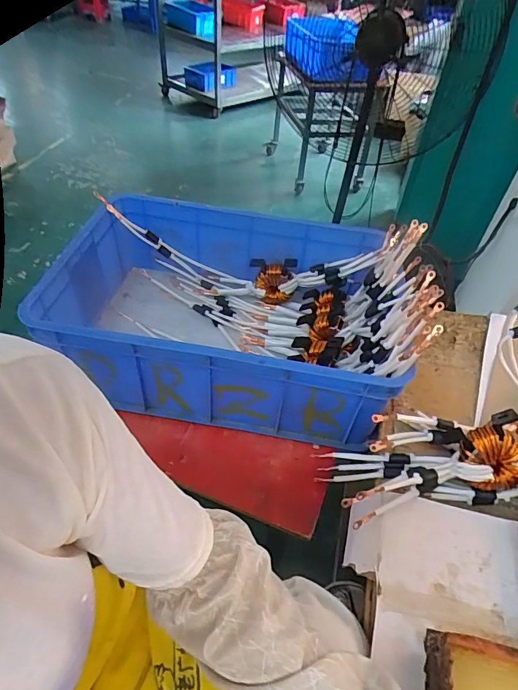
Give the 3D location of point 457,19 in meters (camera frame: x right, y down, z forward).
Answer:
(0.715, -1.175, 1.551)

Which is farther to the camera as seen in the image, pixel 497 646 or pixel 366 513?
pixel 366 513

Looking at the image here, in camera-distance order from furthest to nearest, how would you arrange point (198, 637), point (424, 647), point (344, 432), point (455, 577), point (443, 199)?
point (443, 199) → point (344, 432) → point (455, 577) → point (424, 647) → point (198, 637)

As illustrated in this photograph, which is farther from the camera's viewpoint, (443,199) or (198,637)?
(443,199)

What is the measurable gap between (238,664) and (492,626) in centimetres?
35.2

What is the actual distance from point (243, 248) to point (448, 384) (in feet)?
1.66

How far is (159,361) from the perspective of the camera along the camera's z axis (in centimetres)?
66.9

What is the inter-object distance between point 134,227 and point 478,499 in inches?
32.28

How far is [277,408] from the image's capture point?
0.72 m

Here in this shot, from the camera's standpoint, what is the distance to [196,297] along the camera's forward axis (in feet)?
3.23

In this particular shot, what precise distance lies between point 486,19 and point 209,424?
1.73 metres

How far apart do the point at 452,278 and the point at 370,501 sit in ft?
5.11

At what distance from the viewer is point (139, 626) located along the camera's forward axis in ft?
1.44

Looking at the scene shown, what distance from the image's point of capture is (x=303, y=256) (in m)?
0.92

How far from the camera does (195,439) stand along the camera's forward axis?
75.1cm

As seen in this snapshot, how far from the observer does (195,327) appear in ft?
3.08

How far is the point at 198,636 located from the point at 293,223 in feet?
2.40

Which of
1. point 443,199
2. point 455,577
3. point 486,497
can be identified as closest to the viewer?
point 455,577

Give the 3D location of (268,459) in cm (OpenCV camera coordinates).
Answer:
(1.7, 19.5, 73.3)

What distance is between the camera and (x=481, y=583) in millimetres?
545

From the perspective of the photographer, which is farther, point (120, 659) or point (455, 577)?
point (455, 577)

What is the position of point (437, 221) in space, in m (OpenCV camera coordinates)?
(0.784, -0.543, 1.890)

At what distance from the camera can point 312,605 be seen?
473 mm
